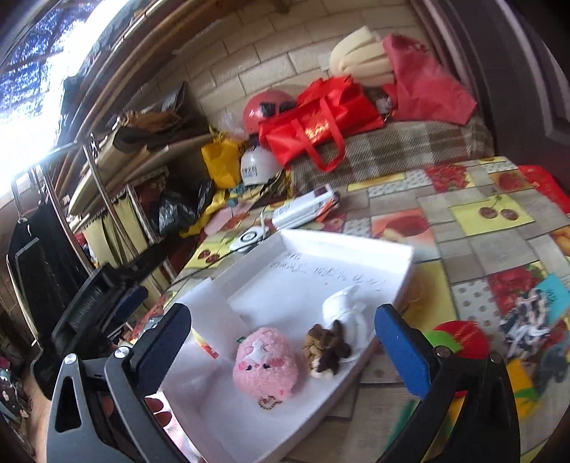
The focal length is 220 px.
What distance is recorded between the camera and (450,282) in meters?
0.206

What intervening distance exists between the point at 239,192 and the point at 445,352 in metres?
0.960

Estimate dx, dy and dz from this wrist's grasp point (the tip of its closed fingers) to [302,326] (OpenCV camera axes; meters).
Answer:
(0.022, 0.064, 0.117)

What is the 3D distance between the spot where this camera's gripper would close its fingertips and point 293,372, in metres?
0.088

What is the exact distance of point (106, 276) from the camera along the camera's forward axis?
102 mm

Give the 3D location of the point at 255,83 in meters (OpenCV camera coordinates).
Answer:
(-0.135, -0.772, 0.871)

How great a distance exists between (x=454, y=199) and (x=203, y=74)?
1.257 m

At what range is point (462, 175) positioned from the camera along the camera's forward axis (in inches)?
14.39

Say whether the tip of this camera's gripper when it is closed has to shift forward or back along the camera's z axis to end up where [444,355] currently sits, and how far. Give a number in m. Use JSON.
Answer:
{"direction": "back", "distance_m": 0.069}

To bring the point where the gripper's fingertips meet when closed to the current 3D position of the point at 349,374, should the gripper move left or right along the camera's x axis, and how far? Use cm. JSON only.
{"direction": "right", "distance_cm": 5.1}

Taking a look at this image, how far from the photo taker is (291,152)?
67.4cm

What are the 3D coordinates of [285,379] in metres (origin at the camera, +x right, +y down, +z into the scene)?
(0.002, 0.119, 0.163)

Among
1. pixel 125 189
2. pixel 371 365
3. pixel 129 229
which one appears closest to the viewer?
pixel 371 365

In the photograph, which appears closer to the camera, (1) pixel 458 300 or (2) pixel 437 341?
(2) pixel 437 341

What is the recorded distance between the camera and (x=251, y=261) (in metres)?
0.375

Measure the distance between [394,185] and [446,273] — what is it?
302 millimetres

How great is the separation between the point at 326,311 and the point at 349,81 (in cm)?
67.9

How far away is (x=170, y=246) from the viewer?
1.078 metres

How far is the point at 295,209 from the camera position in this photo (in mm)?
473

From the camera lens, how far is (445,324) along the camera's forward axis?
0.133 m

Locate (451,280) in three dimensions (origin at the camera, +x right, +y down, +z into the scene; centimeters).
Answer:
(20.5, 4.8, 20.7)

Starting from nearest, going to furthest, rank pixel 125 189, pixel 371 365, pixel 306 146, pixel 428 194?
1. pixel 371 365
2. pixel 428 194
3. pixel 306 146
4. pixel 125 189

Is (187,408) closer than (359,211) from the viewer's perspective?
Yes

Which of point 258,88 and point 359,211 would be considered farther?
point 258,88

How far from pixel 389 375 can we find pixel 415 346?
125 mm

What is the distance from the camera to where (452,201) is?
0.330 metres

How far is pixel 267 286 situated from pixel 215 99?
108.6 cm
